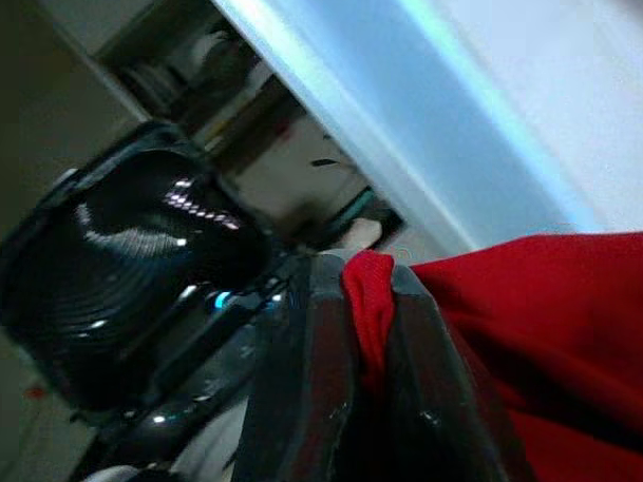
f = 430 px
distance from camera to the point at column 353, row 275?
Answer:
3 in
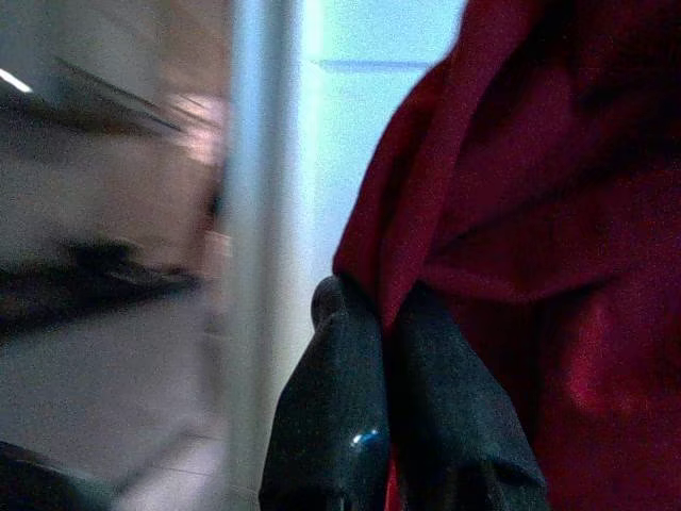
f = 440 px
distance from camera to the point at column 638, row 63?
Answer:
3 in
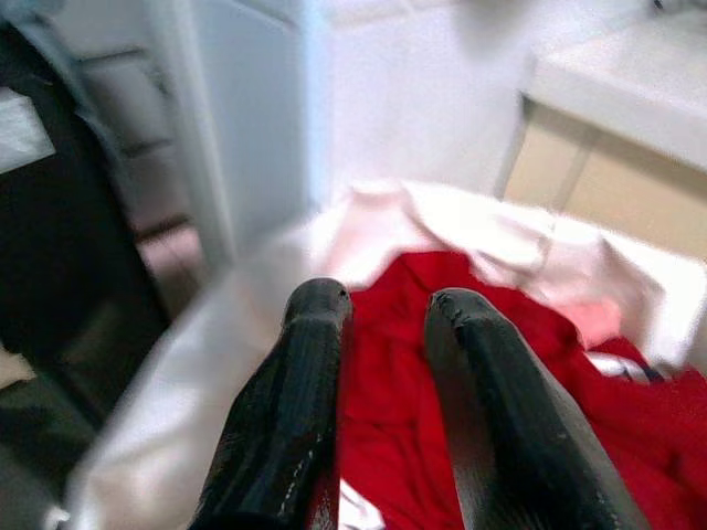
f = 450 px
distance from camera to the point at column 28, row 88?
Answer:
12 in
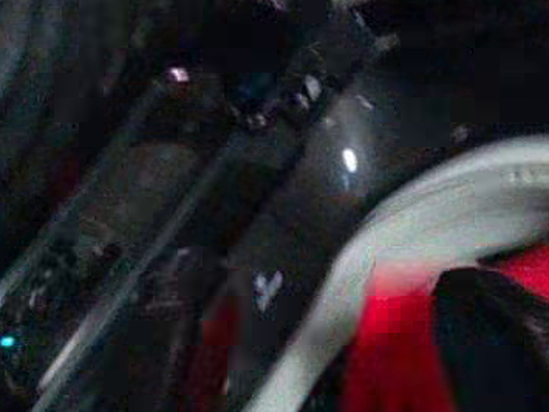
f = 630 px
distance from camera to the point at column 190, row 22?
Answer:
16 in
